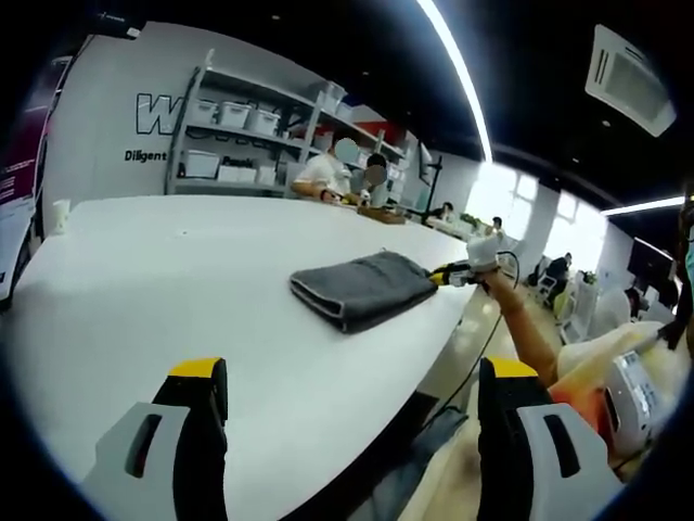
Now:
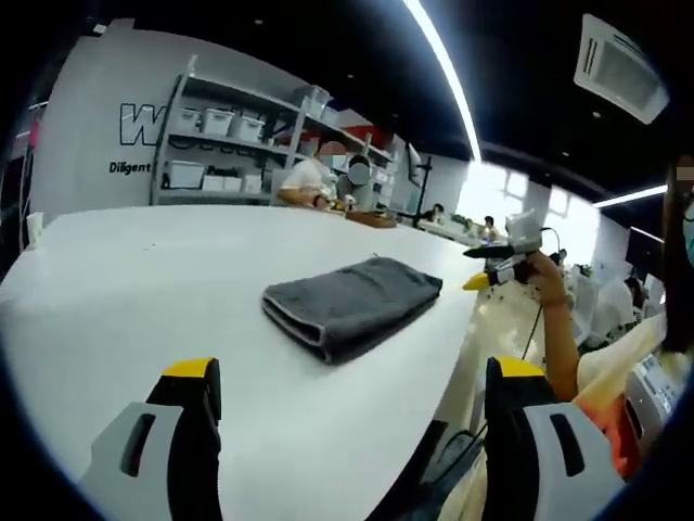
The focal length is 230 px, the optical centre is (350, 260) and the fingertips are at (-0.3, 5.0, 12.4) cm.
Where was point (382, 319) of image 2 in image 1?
[389, 302]
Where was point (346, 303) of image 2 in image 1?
[359, 287]
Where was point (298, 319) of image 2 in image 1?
[322, 297]
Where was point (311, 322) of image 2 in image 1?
[333, 299]
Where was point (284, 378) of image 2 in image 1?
[308, 344]
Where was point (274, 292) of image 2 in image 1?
[300, 276]
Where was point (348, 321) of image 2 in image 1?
[362, 301]
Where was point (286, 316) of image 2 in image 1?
[312, 294]
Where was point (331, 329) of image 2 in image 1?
[349, 305]
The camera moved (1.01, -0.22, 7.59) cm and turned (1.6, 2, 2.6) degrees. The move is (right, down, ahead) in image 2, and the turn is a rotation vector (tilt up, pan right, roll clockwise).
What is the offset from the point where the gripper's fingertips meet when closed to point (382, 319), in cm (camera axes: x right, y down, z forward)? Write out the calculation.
In image 1: (389, 302)
Lens distortion: too large to triangulate
Depth ≈ 30.6 cm
Right of the camera ≈ 4.3 cm
Down from the camera ≈ 8.1 cm
Offset = (right, down, depth) − fingertips = (4.3, 8.1, 30.6) − (-0.3, 5.0, 12.4) = (4.6, 3.1, 18.2) cm
Is that point where the fingertips would close? no
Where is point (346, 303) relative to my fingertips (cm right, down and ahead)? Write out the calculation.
In image 1: (359, 287)
Lens distortion: too large to triangulate
Depth ≈ 32.7 cm
Right of the camera = (x − centre x) × depth ÷ focal length = (346 − 350) × 32.7 ÷ 230 = -0.6 cm
Down from the camera = (y − centre y) × depth ÷ focal length = (303 − 260) × 32.7 ÷ 230 = 6.1 cm
Offset = (right, down, depth) − fingertips = (-0.6, 6.1, 32.7) − (-0.3, 5.0, 12.4) = (-0.3, 1.1, 20.3) cm
Is that point where the fingertips would close? no
